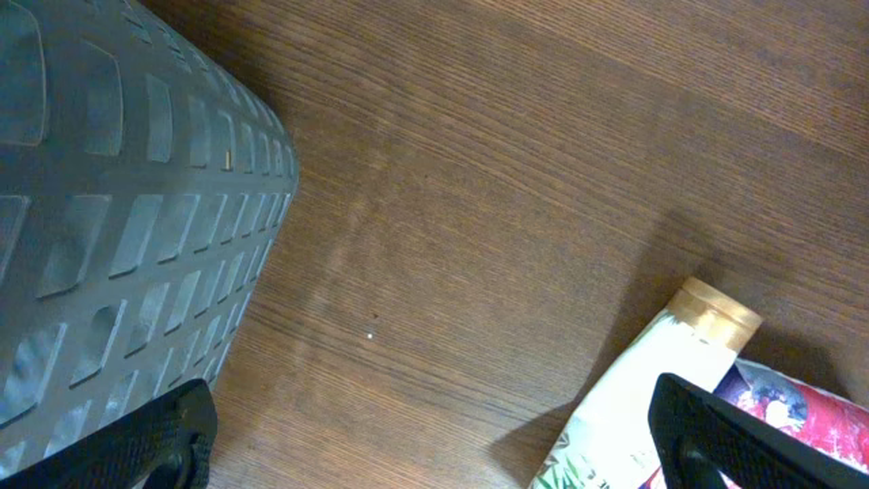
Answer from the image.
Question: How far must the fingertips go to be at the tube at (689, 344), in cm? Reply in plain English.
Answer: Straight-line range from the fingertips to the tube at (689, 344): 23.5 cm.

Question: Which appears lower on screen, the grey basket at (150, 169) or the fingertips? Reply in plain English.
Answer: In the photo, the fingertips appear lower than the grey basket at (150, 169).

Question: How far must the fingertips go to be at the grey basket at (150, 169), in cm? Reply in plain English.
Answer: Straight-line range from the fingertips to the grey basket at (150, 169): 10.1 cm.

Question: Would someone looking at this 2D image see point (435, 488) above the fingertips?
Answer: No.

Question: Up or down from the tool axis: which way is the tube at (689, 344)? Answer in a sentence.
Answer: In the end effector's frame, pointing straight at the tube at (689, 344) requires the gripper to move down.

